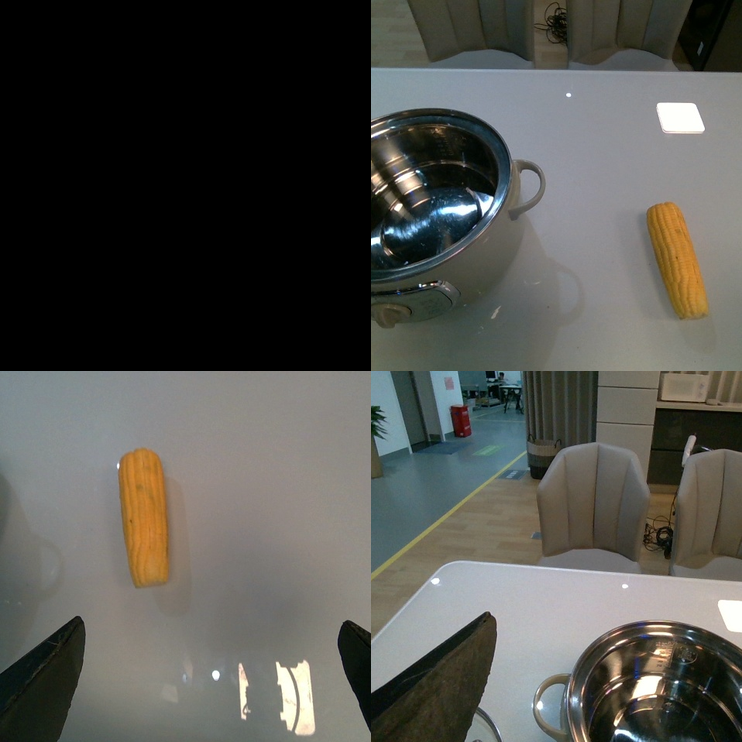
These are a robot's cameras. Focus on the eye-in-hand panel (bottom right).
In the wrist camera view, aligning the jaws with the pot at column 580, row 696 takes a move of 0.9 inches left and 8.8 inches down.
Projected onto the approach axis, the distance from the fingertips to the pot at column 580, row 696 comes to 5.4 inches.
